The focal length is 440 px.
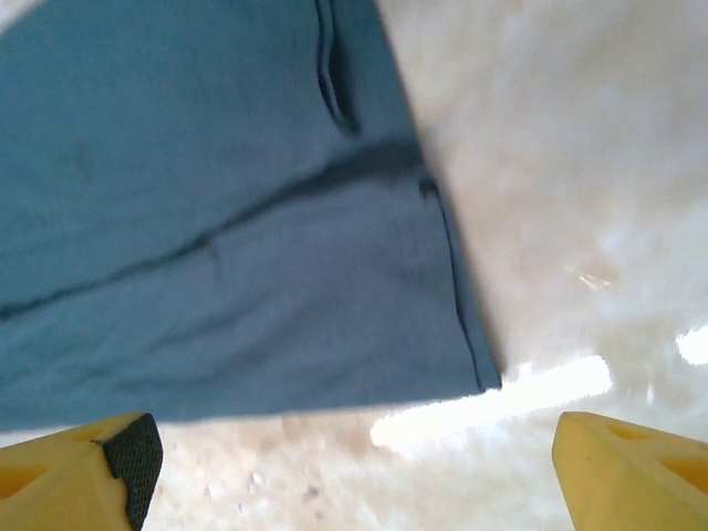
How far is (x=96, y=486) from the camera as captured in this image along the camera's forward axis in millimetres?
73

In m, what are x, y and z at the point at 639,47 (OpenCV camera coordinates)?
(0.083, -0.065, 0.126)

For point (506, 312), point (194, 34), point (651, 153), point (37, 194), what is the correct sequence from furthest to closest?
point (37, 194) → point (194, 34) → point (506, 312) → point (651, 153)

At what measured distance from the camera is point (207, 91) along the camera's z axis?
19.2cm

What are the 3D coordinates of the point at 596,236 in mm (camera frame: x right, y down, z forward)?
(82, -11, 145)

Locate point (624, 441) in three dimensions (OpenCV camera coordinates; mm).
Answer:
(47, 30, 75)

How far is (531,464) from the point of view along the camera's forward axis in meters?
0.181

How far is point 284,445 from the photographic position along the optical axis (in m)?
0.241

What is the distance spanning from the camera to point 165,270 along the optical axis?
23.8 cm

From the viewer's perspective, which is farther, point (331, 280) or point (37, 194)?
point (37, 194)

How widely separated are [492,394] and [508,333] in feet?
0.095

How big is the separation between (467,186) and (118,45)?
0.177m

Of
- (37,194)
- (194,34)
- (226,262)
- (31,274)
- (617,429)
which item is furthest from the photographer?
(31,274)

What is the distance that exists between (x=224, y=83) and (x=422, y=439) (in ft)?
0.599

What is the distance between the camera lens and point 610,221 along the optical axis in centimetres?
14.2

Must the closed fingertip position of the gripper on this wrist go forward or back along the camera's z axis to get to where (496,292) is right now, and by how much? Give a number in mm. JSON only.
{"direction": "forward", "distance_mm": 72}

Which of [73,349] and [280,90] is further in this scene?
[73,349]

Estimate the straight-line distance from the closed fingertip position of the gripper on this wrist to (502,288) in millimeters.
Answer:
94

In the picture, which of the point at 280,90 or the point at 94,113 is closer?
the point at 280,90

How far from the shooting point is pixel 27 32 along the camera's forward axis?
0.741ft

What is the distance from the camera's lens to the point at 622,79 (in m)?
0.130

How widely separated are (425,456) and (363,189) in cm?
12.6

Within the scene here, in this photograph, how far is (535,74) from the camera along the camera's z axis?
0.455 feet

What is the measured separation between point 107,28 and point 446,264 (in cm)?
19.3

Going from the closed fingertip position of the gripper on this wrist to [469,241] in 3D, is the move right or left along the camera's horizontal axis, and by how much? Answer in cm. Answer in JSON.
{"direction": "right", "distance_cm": 4.3}

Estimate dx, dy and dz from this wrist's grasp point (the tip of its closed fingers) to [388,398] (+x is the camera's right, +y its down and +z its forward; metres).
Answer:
(0.015, 0.024, 0.108)

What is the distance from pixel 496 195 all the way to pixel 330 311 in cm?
8.9
